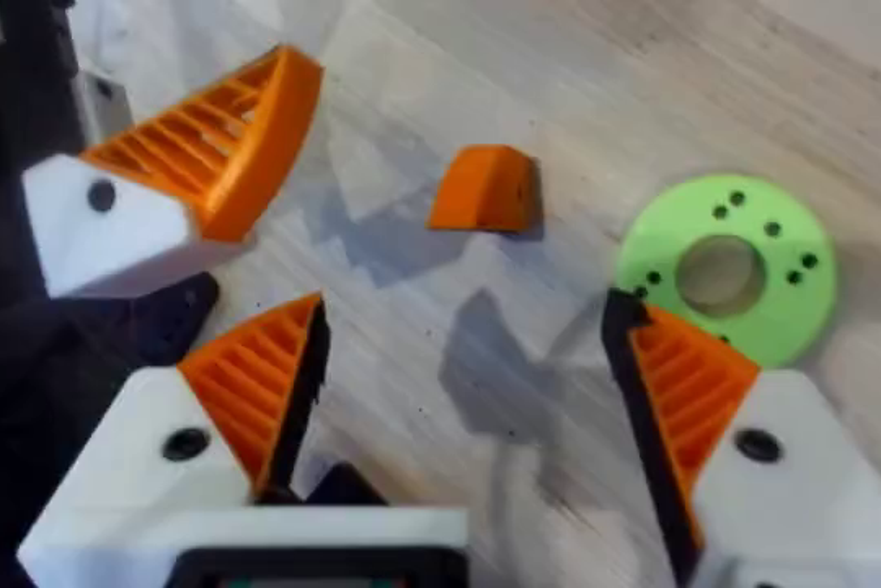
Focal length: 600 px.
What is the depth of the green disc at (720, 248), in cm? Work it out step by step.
Real span ~ 8.5 cm
Edges: (647, 208), (831, 309)
Span in the image = sqrt((831 - 647)**2 + (309 - 208)**2) = 210 px
Depth = focal length * real span / span in the image = 600 * 8.5 / 210 = 24.3 cm
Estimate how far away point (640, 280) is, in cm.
27.1
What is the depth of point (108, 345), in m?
0.405
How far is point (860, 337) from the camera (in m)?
0.259
